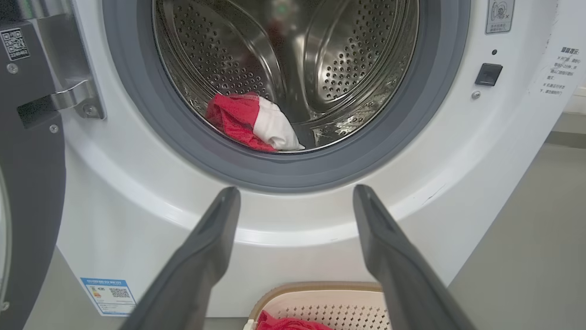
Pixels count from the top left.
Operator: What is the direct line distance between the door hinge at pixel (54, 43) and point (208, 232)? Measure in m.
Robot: approx. 0.27 metres
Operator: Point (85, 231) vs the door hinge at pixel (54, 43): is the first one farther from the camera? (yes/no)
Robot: yes
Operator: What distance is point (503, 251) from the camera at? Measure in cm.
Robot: approx. 74 centimetres
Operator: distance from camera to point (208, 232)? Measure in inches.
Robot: approx. 3 inches
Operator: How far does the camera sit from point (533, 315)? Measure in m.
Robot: approx. 0.59 metres
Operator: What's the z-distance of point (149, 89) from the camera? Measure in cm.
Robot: approx. 30 centimetres
